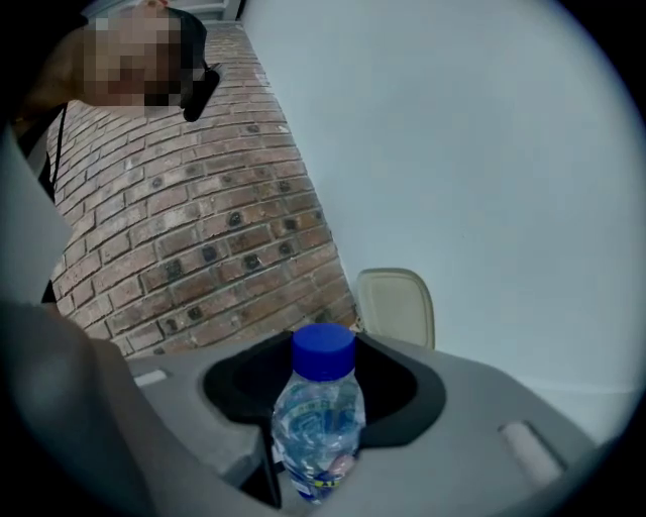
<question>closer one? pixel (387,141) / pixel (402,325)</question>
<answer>Pixel (387,141) is in front.</answer>
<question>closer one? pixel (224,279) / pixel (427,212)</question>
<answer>Pixel (427,212) is in front.</answer>
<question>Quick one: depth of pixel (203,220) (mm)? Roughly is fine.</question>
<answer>317 mm, roughly.</answer>
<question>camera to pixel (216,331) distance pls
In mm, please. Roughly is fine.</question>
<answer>Pixel (216,331) sits about 315 mm away.</answer>
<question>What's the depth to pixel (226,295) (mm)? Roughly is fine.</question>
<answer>337 mm, roughly.</answer>
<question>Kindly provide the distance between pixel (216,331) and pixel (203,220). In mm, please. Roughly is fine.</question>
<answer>Somewhere around 281 mm.</answer>
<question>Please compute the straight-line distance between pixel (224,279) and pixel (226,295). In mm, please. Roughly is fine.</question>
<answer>It comes to 41 mm.</answer>
